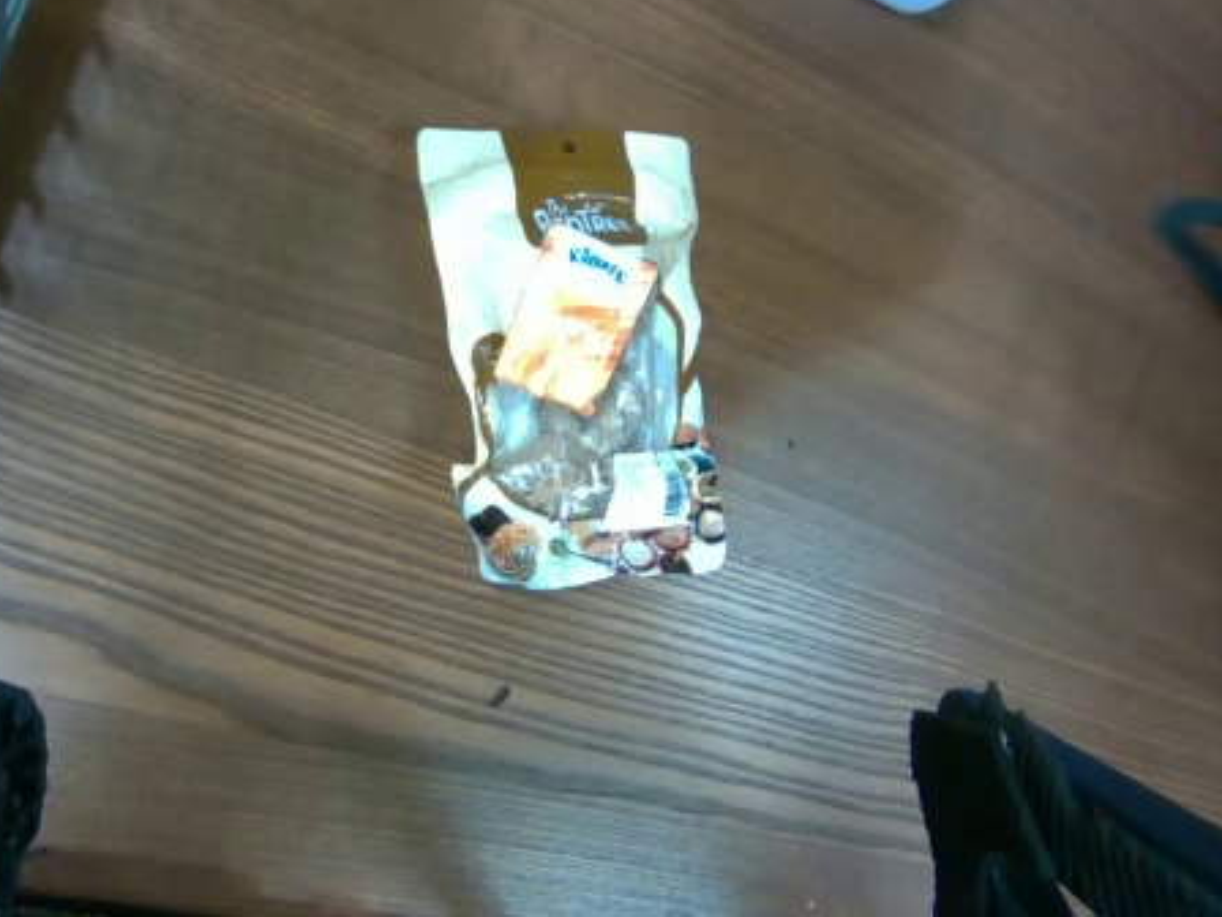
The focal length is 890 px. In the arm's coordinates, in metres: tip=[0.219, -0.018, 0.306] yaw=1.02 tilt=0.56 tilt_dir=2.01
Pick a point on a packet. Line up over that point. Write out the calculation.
Packet: at (565, 219)
Spot straight below the gripper: (253, 503)
Gap right in the picture ≈ 0.143 m
Gap up in the picture ≈ 0.136 m
Picture right, in the arm's axes = (cos(yaw), sin(yaw)) = (cos(1.02), sin(1.02)) = (0.523, 0.852)
Picture up, in the arm's axes = (-sin(yaw), cos(yaw)) = (-0.852, 0.523)
Move = gap right × picture right + gap up × picture up = 0.143 × (0.523, 0.852) + 0.136 × (-0.852, 0.523) = (-0.041, 0.193) m
Goal = tip + move = (0.219, -0.018) + (-0.041, 0.193) = (0.178, 0.175) m
Length of the move = √((-0.041)² + 0.193²) = 0.197 m
Lined up already (within 0.02 m)? 0.197 ≥ 0.02, so no
